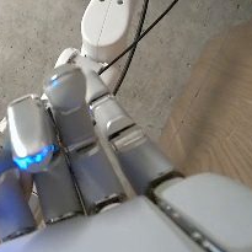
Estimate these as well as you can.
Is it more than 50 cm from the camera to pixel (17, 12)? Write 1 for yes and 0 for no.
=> 1
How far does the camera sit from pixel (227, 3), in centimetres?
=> It's roughly 86.4 cm from the lens.
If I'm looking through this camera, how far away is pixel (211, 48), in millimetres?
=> Roughly 767 mm from the viewpoint.
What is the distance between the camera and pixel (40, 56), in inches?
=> Pixel (40, 56) sits about 36.0 in away.
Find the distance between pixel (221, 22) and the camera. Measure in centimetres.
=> I'd estimate 87.2 cm.
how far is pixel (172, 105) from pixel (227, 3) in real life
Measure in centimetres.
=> I'd say 26.4 cm.
